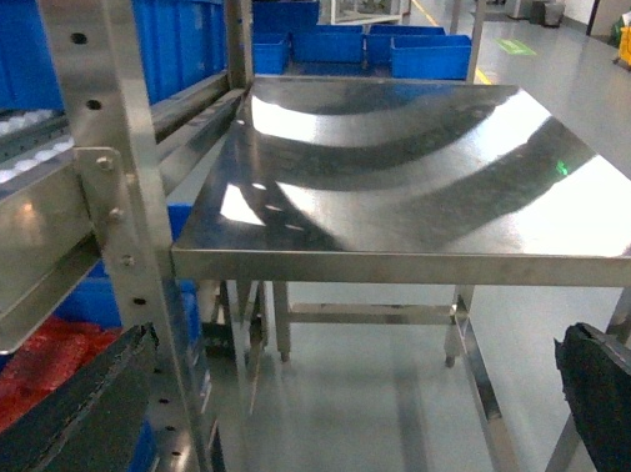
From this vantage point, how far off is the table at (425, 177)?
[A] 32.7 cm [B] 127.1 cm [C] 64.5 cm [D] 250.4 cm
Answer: [C]
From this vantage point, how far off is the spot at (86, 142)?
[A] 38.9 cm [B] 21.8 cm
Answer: [A]
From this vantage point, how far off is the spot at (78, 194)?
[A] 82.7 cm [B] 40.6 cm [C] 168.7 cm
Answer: [B]
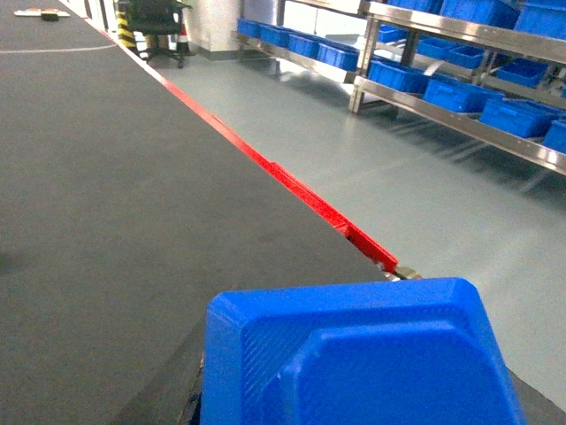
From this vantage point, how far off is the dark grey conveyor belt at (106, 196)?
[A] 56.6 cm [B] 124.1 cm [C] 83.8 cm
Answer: [A]
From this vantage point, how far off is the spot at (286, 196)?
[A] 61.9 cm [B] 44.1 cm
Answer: [A]
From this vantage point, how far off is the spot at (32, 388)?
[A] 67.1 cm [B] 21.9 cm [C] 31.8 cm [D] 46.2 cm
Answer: [C]
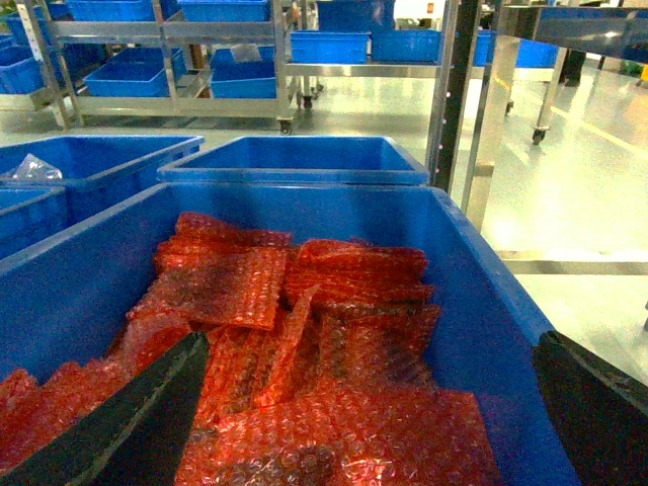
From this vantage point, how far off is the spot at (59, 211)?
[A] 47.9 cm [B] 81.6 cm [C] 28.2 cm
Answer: [A]
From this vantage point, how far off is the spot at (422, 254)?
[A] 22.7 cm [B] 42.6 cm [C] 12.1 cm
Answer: [B]
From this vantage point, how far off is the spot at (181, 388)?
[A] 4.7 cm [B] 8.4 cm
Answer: [B]
